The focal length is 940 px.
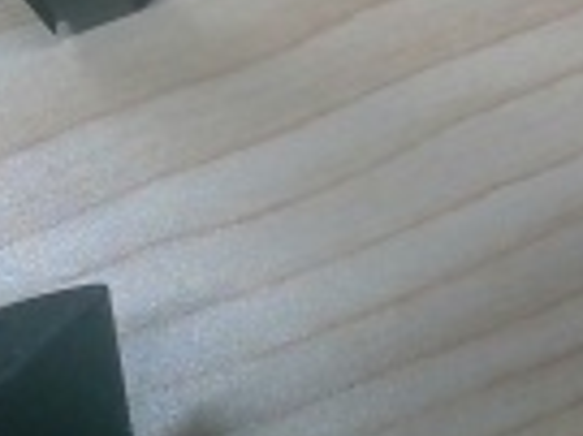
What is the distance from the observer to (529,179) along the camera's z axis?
0.350 ft

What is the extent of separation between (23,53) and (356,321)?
0.180 feet

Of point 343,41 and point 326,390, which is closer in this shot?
point 326,390

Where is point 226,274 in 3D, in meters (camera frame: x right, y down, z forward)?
(-0.007, 0.006, 0.107)

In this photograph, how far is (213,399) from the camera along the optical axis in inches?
3.93

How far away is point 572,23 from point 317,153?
3.6 centimetres

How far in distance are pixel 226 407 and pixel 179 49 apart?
0.05 meters

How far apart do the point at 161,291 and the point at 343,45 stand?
0.124ft

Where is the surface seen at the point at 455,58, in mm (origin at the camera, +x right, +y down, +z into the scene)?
(20, -20, 116)

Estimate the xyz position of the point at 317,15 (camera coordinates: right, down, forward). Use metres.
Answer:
(0.004, -0.025, 0.123)

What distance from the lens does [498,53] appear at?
116mm

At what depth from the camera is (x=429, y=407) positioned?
95 millimetres

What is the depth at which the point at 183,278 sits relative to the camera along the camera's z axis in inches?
4.23

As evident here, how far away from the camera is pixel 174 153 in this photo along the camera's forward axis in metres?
0.12

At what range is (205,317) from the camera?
0.343 ft

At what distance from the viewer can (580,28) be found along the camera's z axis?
11.6cm

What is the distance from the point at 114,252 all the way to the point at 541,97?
5.3cm

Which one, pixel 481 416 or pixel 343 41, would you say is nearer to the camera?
pixel 481 416

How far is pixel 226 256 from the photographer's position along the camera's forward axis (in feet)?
0.35

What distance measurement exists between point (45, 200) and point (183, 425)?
32mm
